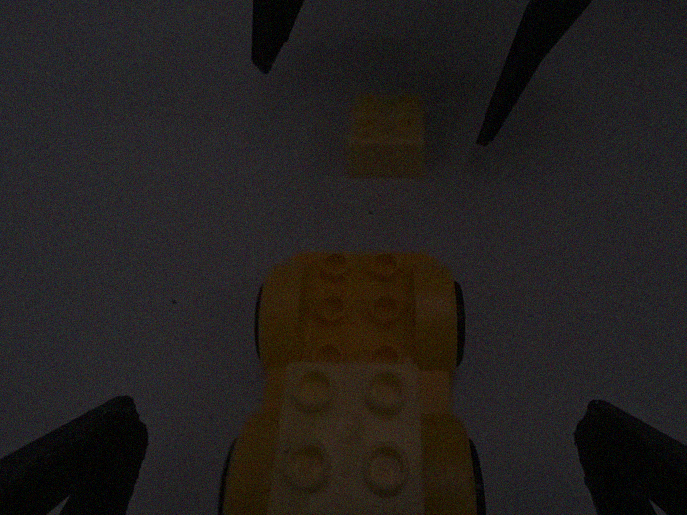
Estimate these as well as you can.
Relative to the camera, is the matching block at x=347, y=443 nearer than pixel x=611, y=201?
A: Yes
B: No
A
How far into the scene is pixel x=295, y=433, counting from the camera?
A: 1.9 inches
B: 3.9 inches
B
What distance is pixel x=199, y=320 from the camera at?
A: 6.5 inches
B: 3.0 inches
A
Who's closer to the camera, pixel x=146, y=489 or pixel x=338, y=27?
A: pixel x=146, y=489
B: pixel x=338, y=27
A
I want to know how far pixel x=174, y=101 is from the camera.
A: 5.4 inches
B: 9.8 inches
B
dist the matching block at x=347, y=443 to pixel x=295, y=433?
0.5 inches
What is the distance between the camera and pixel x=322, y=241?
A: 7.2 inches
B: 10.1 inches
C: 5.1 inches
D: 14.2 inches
A
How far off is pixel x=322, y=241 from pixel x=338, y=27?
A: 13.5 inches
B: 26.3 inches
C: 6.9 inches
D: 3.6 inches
C
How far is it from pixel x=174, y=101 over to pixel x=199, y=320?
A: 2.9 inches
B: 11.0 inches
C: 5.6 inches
C
